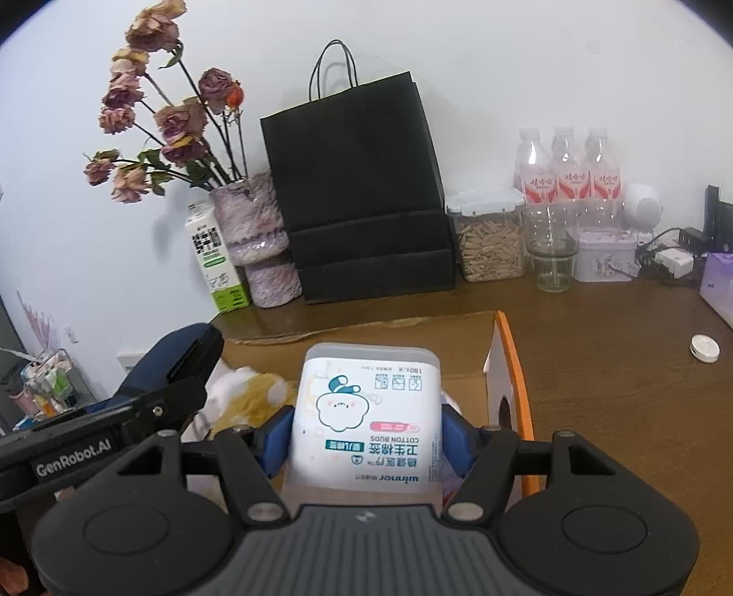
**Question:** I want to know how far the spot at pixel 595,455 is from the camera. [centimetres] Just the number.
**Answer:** 7

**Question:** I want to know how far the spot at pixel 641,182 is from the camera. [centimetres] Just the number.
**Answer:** 42

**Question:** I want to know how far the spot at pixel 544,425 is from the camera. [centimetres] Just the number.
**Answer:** 25

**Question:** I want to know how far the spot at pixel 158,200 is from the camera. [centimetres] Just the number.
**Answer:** 69

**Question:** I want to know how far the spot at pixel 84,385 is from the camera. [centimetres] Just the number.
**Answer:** 131

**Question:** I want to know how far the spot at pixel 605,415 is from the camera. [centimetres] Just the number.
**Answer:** 23

